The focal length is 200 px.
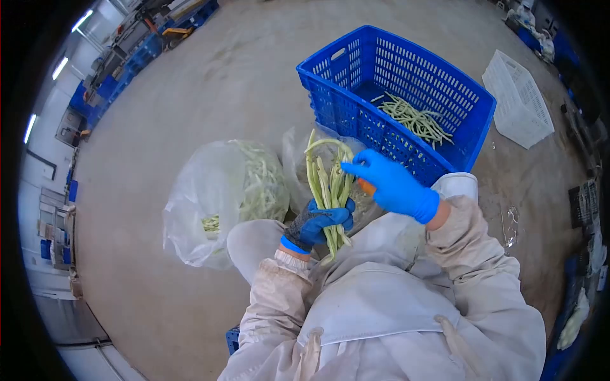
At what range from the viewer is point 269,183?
26.46 inches

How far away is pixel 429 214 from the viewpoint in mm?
259

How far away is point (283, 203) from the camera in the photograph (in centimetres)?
72.8

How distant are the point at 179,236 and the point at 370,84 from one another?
1237 mm

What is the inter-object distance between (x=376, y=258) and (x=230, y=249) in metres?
0.360

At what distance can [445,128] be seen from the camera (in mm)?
853

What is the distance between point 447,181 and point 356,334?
0.397 meters

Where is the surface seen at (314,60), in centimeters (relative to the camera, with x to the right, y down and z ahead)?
(-1.5, -54.8, 62.0)

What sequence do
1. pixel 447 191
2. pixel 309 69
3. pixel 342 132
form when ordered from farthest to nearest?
pixel 342 132, pixel 309 69, pixel 447 191

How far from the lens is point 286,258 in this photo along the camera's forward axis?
0.351 meters

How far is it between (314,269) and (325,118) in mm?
666

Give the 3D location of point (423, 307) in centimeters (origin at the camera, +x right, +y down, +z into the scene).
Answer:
(13.7, 13.9, 20.1)

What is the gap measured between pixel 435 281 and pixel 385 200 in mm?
236

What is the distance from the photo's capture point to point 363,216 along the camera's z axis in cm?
79.3

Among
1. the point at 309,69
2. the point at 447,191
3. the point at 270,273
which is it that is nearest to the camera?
the point at 270,273

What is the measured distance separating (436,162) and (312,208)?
382 mm

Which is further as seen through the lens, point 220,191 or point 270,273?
point 220,191

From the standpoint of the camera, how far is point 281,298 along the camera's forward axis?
0.311 m

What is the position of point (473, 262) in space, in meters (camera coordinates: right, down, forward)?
(0.241, 0.095, 0.220)

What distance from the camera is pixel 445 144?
87.4 centimetres

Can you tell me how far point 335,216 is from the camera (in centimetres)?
32.6
